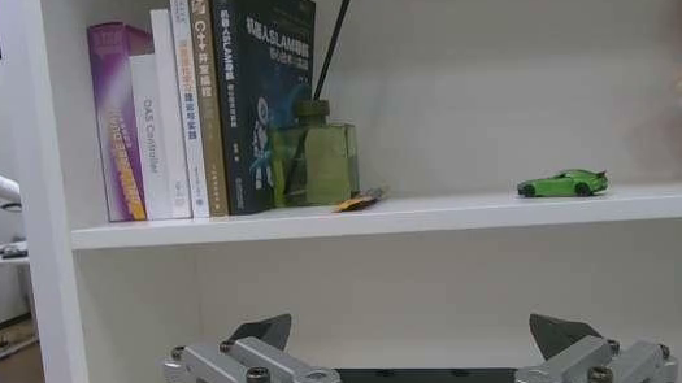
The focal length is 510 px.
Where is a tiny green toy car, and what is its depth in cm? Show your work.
Position in the image: (583, 183)
Endpoints: (521, 183), (607, 183)
Size in the image = 607 - 521 = 86 px
True size: about 7.7 cm
Depth = focal length * true size / size in the image = 510 * 7.7 / 86 = 45.7 cm
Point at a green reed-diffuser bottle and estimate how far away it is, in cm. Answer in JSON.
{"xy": [312, 153], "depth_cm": 56.5}
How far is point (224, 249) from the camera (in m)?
0.719
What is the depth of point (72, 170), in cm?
49.0
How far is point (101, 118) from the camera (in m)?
0.528
